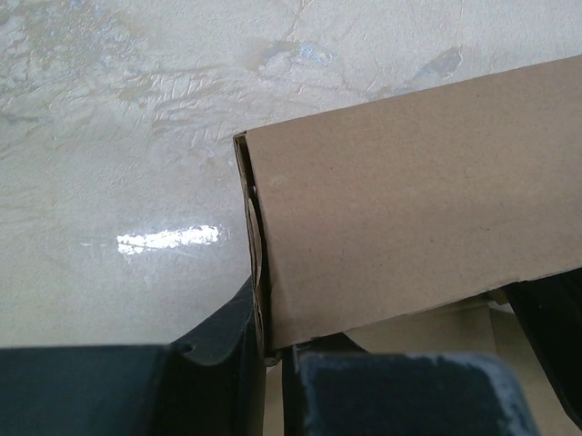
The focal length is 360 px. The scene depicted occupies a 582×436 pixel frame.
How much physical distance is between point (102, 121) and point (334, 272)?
17.8 cm

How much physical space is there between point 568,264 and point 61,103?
0.242m

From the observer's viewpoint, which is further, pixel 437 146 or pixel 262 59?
pixel 262 59

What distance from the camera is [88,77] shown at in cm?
20.1

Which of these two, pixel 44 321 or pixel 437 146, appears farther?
pixel 44 321

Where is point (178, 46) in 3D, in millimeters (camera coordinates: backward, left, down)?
(-205, 69, -102)

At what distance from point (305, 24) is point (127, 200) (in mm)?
144

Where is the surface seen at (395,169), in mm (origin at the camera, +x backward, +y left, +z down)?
(-92, -25, -13)

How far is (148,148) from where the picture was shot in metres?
0.196

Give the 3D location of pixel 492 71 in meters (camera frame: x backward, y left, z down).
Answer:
(-0.207, -0.116, -0.089)

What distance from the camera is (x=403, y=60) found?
207 millimetres

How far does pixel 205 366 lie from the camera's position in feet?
0.204

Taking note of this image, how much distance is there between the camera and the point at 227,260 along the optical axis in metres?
0.190

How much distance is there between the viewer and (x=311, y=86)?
0.667 ft

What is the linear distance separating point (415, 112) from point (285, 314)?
6.5cm

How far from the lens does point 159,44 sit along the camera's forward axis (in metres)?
0.205

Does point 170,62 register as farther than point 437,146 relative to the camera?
Yes

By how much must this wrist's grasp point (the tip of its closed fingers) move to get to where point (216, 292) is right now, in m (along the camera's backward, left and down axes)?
(-0.039, 0.034, 0.013)

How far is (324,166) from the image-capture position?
0.304 ft

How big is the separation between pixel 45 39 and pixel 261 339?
0.224 m

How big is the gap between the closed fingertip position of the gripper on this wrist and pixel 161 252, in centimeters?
7.7

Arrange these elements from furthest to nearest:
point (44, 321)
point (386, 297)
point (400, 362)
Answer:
1. point (44, 321)
2. point (386, 297)
3. point (400, 362)

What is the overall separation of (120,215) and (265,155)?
131mm

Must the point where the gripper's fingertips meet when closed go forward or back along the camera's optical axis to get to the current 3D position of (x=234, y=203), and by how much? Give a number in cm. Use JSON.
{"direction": "forward", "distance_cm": 4.5}

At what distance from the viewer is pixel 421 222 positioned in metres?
0.087

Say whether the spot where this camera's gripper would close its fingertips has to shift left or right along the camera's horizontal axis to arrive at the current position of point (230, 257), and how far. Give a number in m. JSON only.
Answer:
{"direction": "left", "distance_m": 0.027}

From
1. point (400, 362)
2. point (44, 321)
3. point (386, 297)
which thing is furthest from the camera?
point (44, 321)
